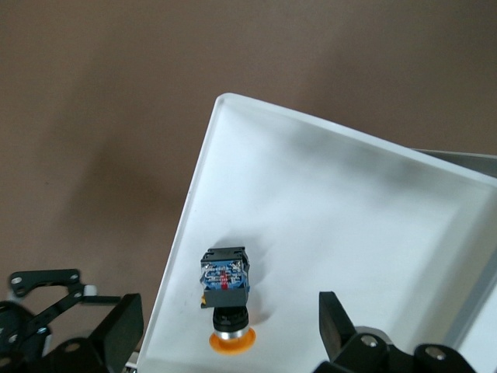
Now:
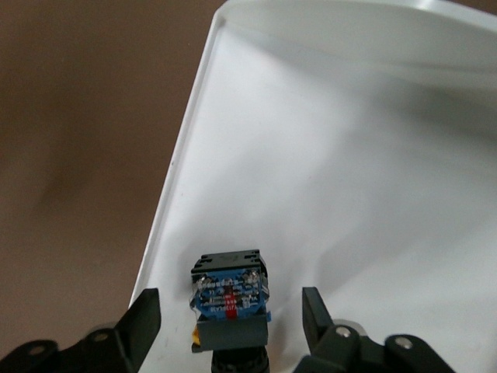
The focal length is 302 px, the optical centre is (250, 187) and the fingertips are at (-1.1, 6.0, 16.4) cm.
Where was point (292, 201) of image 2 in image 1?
[267, 217]
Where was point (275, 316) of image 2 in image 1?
[254, 289]
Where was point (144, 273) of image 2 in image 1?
[172, 258]
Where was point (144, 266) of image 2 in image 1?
[172, 254]
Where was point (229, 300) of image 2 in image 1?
[223, 278]
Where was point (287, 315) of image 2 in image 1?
[262, 289]
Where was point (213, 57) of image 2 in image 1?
[216, 124]
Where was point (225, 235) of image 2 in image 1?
[224, 236]
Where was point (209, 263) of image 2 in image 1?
[212, 256]
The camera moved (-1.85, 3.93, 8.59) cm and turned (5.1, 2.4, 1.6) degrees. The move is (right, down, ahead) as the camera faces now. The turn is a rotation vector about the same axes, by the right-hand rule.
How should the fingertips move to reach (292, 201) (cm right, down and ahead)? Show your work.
Same point in image 1: (267, 217)
Lens distortion: small
Corrected for the turn = (267, 217) rotated by (-5.1, -2.4, -1.6) degrees = (256, 244)
Disparity in y = 244 − 201 = 43 px
Pixels from centre = 244 − 187 = 57 px
Depth = (focal length × move down − pixels from centre × move ahead) / disparity = (302 × 3.93 − 57 × 8.59) / 43 = (1186.86 − 489.63) / 43 = 697.23 / 43 = 16.2 cm
Right of the camera = (x − centre x) × depth / focal length = (292 − 250) × 16.2 / 302 = 2.3 cm
Down from the camera = (y − centre y) × depth / focal length = (201 − 187) × 16.2 / 302 = 0.8 cm
Offset = (right, down, depth) − fingertips = (2.3, 0.8, 16.2) − (-1.1, 6.0, 16.4) = (3.4, -5.2, -0.2) cm
Between the fingers? no
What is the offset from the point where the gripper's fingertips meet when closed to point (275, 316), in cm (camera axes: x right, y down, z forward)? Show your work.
Same point in image 1: (254, 289)
Lens distortion: small
Corrected for the turn = (254, 289) rotated by (-5.1, -2.4, -1.6) degrees = (245, 320)
Disparity in x = 245 − 275 = -30 px
Pixels from centre = 245 − 250 = -5 px
Depth = (focal length × move right − pixels from centre × move ahead) / disparity = (302 × (-1.85) − (-5) × 8.59) / (-30) = (-558.7 − (-42.95)) / (-30) = -515.75 / (-30) = 17.2 cm
Right of the camera = (x − centre x) × depth / focal length = (275 − 250) × 17.2 / 302 = 1.4 cm
Down from the camera = (y − centre y) × depth / focal length = (316 − 187) × 17.2 / 302 = 7.3 cm
Offset = (right, down, depth) − fingertips = (1.4, 7.3, 17.2) − (-1.1, 6.0, 16.4) = (2.5, 1.3, 0.8) cm
Between the fingers? maybe
